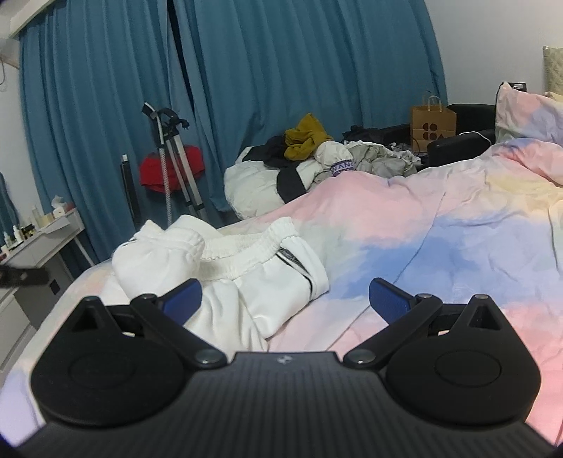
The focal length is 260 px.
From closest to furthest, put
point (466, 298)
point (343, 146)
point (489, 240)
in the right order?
point (466, 298), point (489, 240), point (343, 146)

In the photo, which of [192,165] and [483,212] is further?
[192,165]

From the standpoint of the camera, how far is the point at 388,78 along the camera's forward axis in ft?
4.480

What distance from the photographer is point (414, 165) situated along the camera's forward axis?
3.574 feet

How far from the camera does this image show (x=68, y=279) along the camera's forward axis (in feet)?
5.036

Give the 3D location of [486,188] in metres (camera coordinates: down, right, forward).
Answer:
(-0.079, 0.474, 0.487)

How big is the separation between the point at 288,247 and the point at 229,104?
4.347ft

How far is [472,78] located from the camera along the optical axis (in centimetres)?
115.2

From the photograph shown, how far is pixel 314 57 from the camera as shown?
1.325m

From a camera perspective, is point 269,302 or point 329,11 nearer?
point 269,302

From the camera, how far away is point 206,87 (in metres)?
1.376

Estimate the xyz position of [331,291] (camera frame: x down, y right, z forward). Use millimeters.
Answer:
(94, 59, 342)

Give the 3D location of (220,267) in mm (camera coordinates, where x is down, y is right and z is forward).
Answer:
(67, -100, 372)

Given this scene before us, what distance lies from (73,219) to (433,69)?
8.818 ft

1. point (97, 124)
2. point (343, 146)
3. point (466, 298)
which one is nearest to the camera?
point (466, 298)

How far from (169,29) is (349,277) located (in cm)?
175.7

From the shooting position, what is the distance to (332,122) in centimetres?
148.1

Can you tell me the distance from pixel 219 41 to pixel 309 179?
1048mm

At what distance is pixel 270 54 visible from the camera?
4.261ft

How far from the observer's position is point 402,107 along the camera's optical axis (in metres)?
1.441

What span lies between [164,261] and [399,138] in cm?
151.8

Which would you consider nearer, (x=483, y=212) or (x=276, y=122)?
(x=483, y=212)

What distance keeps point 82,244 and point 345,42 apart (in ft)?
7.717
